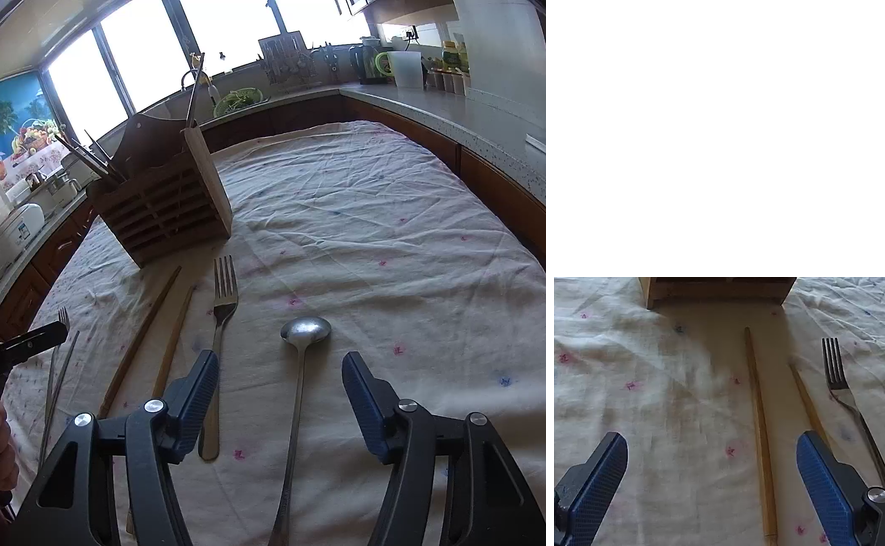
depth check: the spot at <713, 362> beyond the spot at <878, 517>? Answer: yes
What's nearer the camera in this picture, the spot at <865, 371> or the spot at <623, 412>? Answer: the spot at <623, 412>
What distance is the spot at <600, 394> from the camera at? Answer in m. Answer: approx. 0.184 m
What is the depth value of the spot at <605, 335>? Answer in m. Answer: approx. 0.207 m
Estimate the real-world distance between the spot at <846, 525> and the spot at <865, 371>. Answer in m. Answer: approx. 0.239 m
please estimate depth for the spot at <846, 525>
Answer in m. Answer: approx. 0.076 m
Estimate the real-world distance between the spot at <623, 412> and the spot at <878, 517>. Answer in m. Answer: approx. 0.155 m
